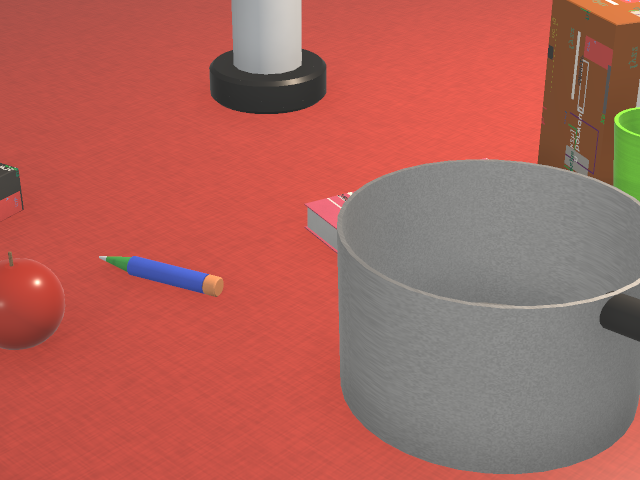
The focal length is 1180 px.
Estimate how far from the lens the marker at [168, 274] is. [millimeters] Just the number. 882
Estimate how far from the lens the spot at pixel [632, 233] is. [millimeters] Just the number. 762
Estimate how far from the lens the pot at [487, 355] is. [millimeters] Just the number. 654
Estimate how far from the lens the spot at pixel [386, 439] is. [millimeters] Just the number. 718
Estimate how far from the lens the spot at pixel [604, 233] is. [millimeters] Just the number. 789
